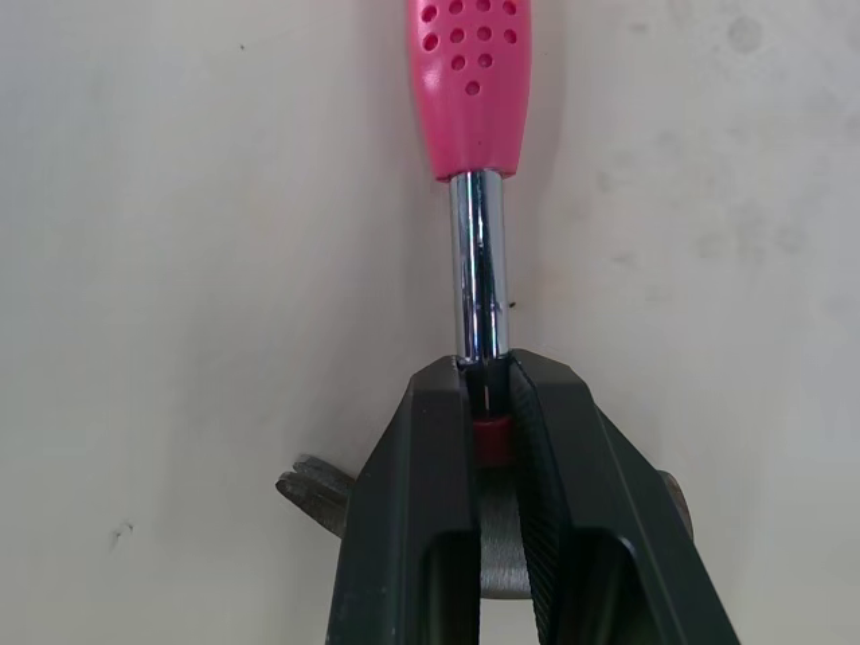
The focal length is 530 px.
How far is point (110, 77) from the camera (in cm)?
10.0
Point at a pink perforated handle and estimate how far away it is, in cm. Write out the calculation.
Position in the image: (470, 46)
Endpoints: (414, 90), (528, 90)
Apparent span = 528 - 414 = 114 px
Physical span ~ 2.0 cm
Distance from the camera = focal length * physical span / apparent span = 530 * 2.0 / 114 = 9.3 cm
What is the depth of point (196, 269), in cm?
9.9
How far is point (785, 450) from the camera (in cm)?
10.1
